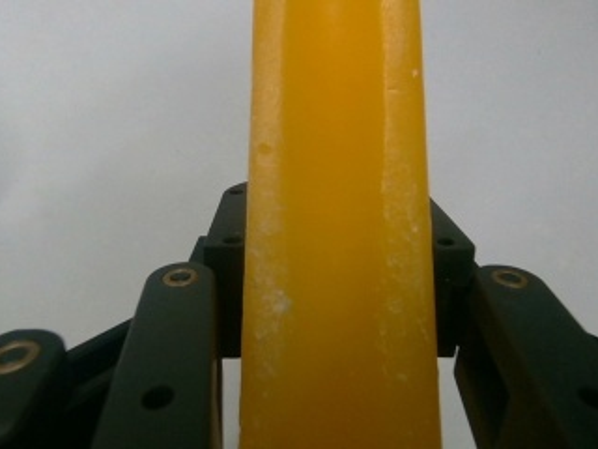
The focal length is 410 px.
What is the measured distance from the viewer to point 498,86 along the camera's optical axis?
0.738ft

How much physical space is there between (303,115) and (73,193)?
0.163 metres

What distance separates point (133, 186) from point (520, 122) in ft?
0.675

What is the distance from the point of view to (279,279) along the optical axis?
72 millimetres

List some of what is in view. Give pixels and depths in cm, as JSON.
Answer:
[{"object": "block", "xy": [339, 225], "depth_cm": 7.3}]

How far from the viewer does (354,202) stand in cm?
7.4

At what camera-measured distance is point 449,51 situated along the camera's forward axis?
0.229 metres

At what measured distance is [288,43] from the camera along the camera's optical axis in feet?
0.262

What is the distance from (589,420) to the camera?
1.89 inches

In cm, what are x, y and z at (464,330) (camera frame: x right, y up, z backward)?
(3.3, -2.1, -8.1)

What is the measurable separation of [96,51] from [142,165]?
0.074m

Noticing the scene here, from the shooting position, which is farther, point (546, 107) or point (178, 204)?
point (546, 107)

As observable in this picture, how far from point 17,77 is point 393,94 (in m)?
0.220

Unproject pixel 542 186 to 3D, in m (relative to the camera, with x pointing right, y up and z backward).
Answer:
(0.127, 0.020, -0.210)

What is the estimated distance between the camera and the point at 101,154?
0.664 feet

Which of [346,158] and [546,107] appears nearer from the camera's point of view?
[346,158]

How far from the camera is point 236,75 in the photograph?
0.219 metres

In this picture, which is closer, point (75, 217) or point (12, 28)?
point (75, 217)
